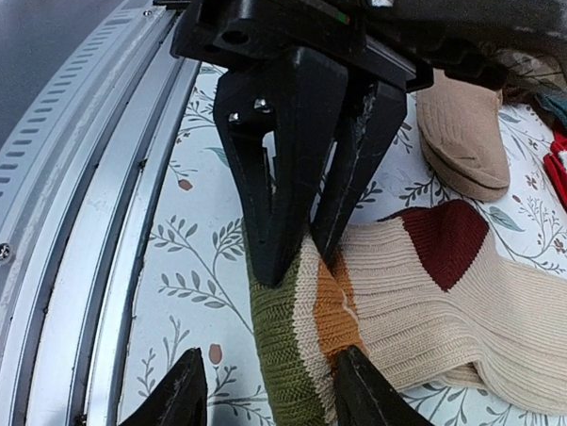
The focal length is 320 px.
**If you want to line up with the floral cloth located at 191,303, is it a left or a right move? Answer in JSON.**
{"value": "left"}

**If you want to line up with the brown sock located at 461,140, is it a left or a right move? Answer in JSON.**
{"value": "right"}

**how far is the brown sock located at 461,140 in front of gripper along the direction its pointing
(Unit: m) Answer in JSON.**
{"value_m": 0.132}

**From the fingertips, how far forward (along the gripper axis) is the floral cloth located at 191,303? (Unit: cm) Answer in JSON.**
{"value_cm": 3.6}

